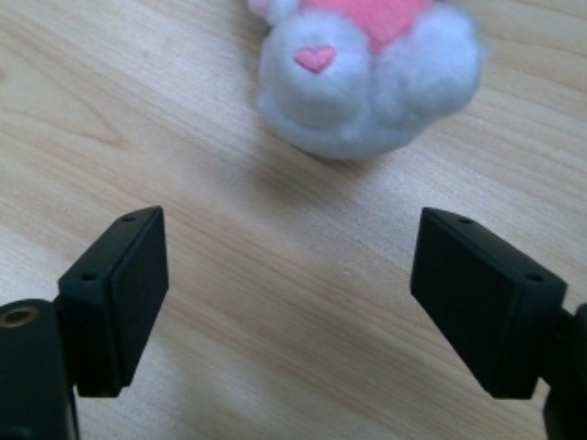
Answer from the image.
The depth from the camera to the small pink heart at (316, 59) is 89 mm.
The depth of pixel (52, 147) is 126 mm.
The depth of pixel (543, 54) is 155 mm.
